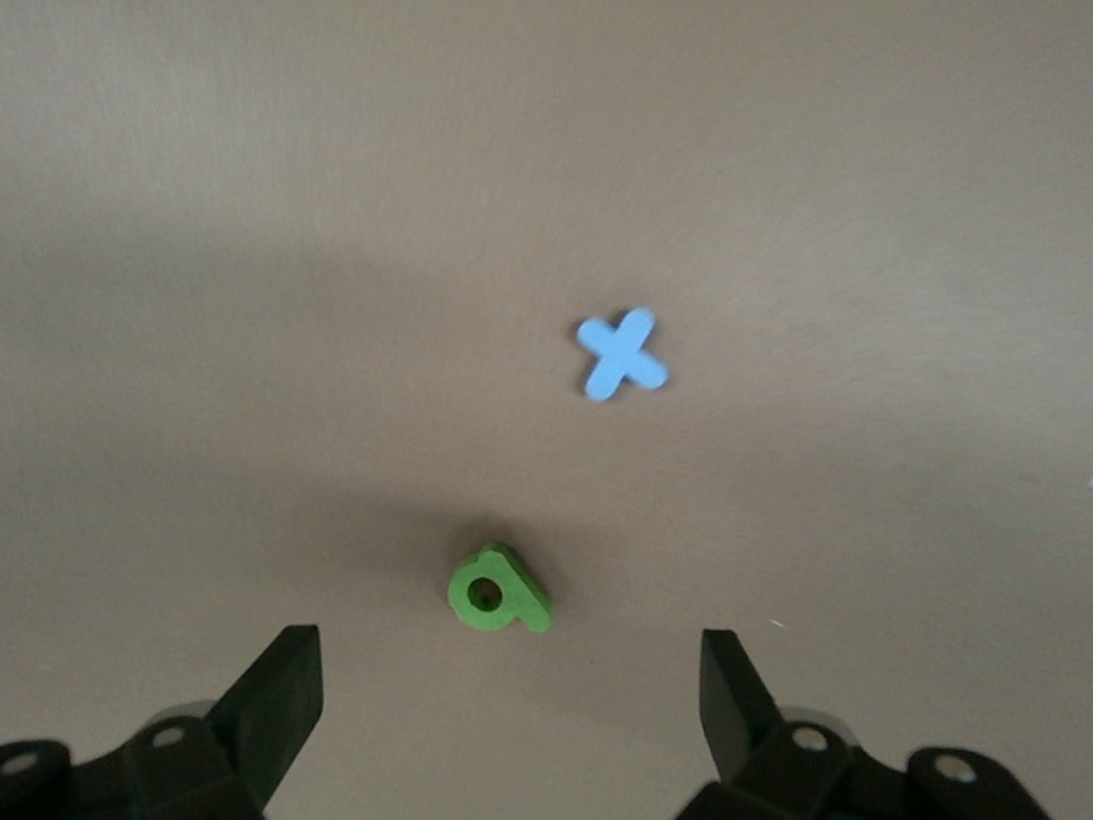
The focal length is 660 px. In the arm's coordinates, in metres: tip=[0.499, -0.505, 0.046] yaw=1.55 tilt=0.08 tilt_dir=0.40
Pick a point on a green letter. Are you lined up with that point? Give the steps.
Green letter: at (496, 593)
Spot straight below the gripper: (514, 595)
Offset right in the picture ≈ -0.006 m
Offset up in the picture ≈ -0.002 m
Picture right, in the arm's axes = (cos(yaw), sin(yaw)) = (cos(1.55), sin(1.55)) = (0.021, 1.000)
Picture up, in the arm's axes = (-sin(yaw), cos(yaw)) = (-1.000, 0.021)
Move = offset right * picture right + offset up * picture up = -0.006 * (0.021, 1.000) + (-0.002) * (-1.000, 0.021) = (0.002, -0.006) m
New position = tip + move = (0.499, -0.505) + (0.002, -0.006) = (0.501, -0.511) m
Length of the move = sqrt(0.002^2 + (-0.006)^2) = 0.006 m
Lined up (within 0.02 m)? 0.006 < 0.02, so yes
